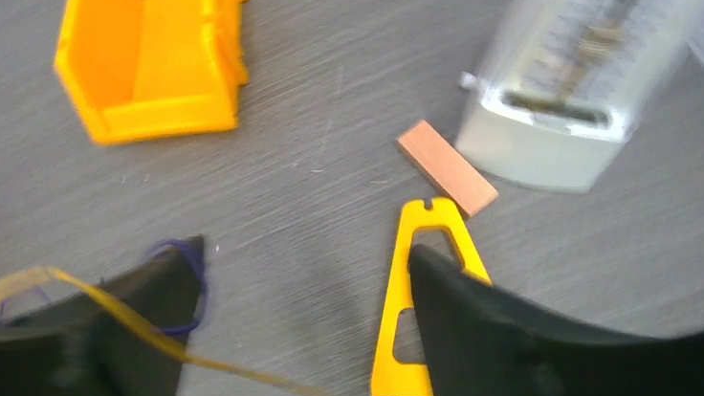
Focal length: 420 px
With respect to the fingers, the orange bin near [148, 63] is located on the left.
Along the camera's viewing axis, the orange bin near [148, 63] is 37.5 centimetres out.
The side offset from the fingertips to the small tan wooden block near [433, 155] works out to 8.7 centimetres to the right.
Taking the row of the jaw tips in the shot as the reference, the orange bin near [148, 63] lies above it.
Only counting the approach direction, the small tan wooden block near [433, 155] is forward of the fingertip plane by 13.0 centimetres.
